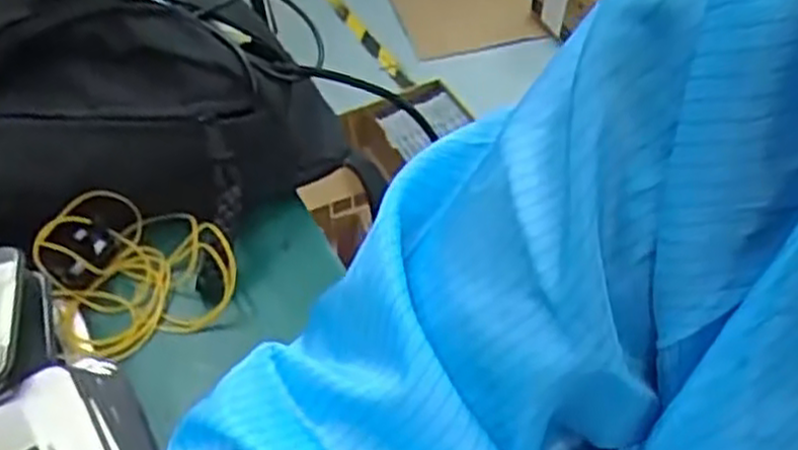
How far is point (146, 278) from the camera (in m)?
0.40
